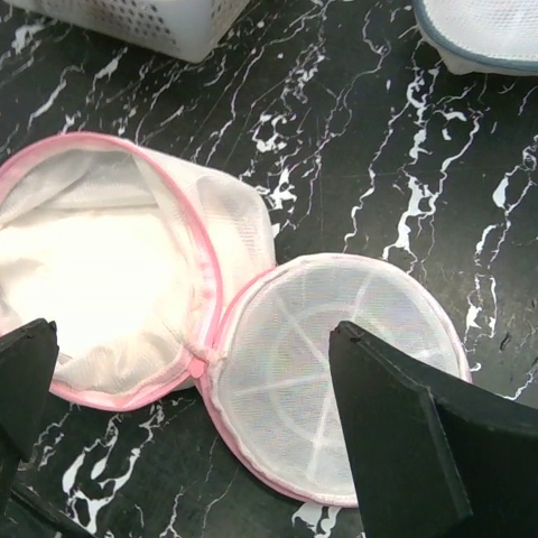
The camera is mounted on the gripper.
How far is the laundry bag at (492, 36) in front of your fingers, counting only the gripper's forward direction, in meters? 0.293
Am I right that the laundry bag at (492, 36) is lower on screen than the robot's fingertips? no
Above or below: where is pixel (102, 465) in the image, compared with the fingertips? below
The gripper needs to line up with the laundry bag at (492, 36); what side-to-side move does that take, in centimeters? right: 22.6
